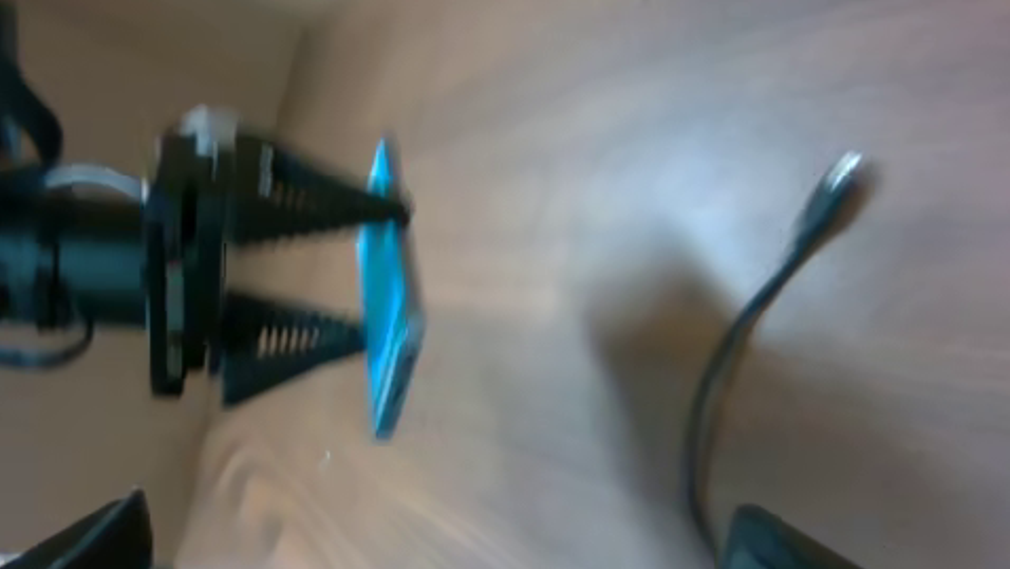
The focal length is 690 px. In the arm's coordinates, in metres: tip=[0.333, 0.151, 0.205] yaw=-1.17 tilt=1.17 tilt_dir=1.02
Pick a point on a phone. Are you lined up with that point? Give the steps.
Phone: pixel (385, 318)
Where the gripper would land if lowered straight down: (1001, 566)
Offset right in the image ≈ -0.132 m
Offset up in the image ≈ 0.089 m
Image right, in the arm's axes = (cos(yaw), sin(yaw)) = (cos(-1.17), sin(-1.17)) = (0.390, -0.921)
Image up, in the arm's axes = (-sin(yaw), cos(yaw)) = (0.921, 0.390)
Move = offset right × image right + offset up × image up = -0.132 × (0.390, -0.921) + 0.089 × (0.921, 0.390) = (0.030, 0.156) m
Target = tip + move = (0.333, 0.151) + (0.030, 0.156) = (0.363, 0.307) m
Length of the move = √(0.030² + 0.156²) = 0.159 m
Lined up (within 0.02 m)? 0.159 ≥ 0.02, so no
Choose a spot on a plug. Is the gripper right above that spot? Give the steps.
Plug: pixel (835, 182)
Where the gripper would land if lowered straight down: (1001, 566)
Offset right in the image ≈ -0.016 m
Offset up in the image ≈ 0.145 m
Image right, in the arm's axes = (cos(yaw), sin(yaw)) = (cos(-1.17), sin(-1.17)) = (0.390, -0.921)
Image up, in the arm's axes = (-sin(yaw), cos(yaw)) = (0.921, 0.390)
Move = offset right × image right + offset up × image up = -0.016 × (0.390, -0.921) + 0.145 × (0.921, 0.390) = (0.127, 0.071) m
Target = tip + move = (0.333, 0.151) + (0.127, 0.071) = (0.460, 0.222) m
Length of the move = √(0.127² + 0.071²) = 0.145 m
Lined up (within 0.02 m)? 0.145 ≥ 0.02, so no
